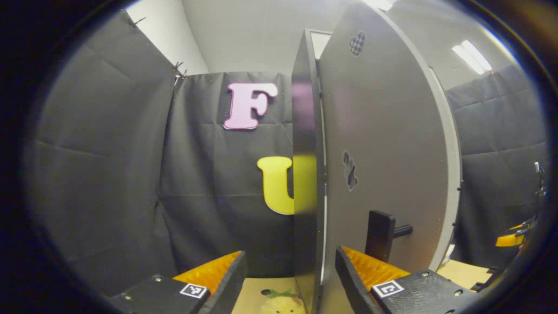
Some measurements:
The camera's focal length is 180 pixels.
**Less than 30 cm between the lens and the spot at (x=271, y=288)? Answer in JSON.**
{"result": false}

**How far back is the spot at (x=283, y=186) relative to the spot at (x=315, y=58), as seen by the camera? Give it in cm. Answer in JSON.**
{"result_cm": 46.2}

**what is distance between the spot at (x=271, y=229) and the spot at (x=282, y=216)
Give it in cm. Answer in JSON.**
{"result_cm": 9.8}

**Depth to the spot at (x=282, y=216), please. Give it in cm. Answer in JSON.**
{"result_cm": 83.6}

